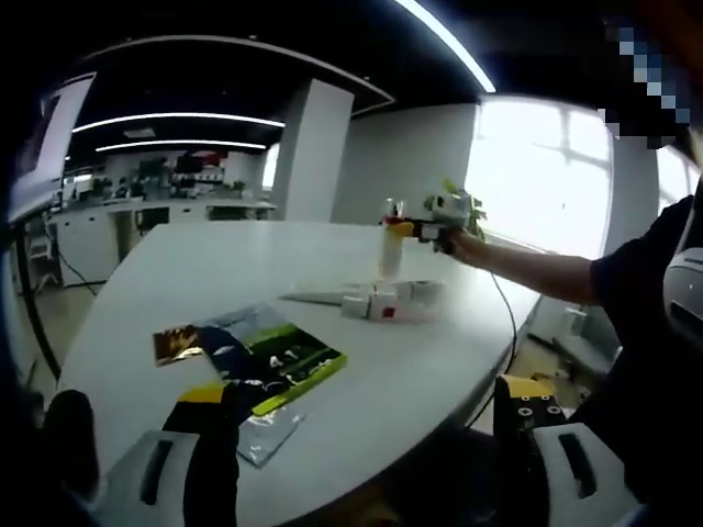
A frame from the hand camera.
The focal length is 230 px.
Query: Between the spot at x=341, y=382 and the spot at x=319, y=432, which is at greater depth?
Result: the spot at x=341, y=382
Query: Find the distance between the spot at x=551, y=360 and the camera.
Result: 1.58 m
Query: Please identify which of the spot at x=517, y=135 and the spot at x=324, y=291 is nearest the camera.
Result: the spot at x=324, y=291
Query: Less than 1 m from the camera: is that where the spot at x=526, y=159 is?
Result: no
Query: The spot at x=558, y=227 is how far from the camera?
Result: 1.68 m
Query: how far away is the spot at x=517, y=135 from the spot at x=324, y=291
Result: 2.80 m
